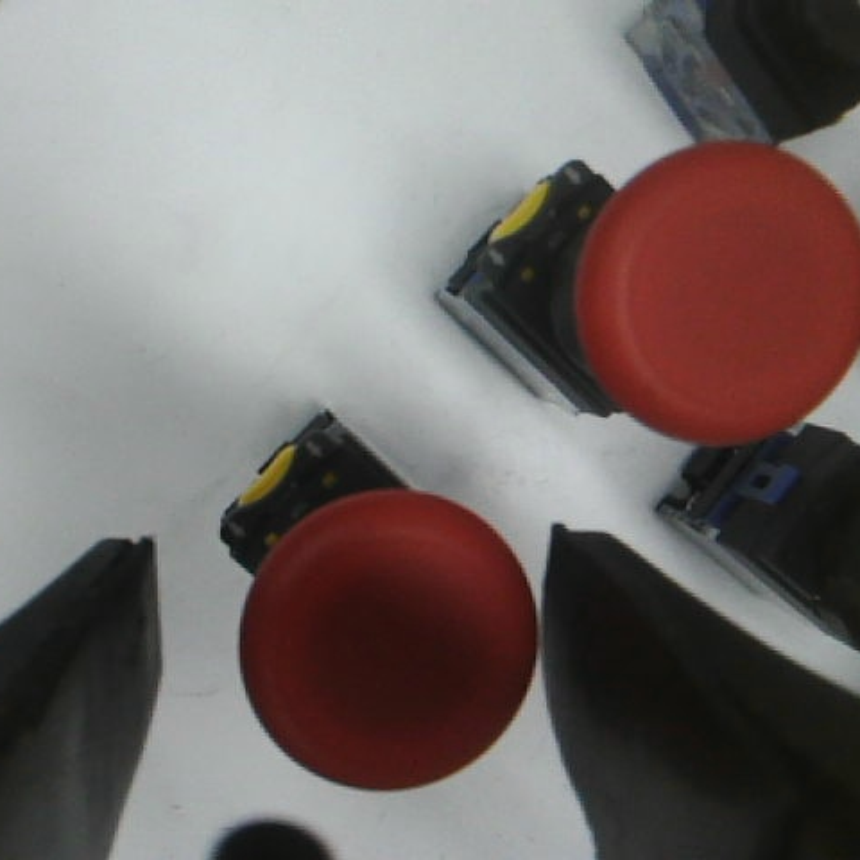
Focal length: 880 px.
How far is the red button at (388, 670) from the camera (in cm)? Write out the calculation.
Physical size ≈ 3.7 cm
Opposite edges: (388, 491), (388, 787)
Apparent size = 787 - 491 = 296 px
Distance = focal length * physical size / apparent size = 880 * 3.7 / 296 = 11.0 cm
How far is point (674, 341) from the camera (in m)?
0.110
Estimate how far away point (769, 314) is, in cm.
11.1
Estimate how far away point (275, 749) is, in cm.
18.6
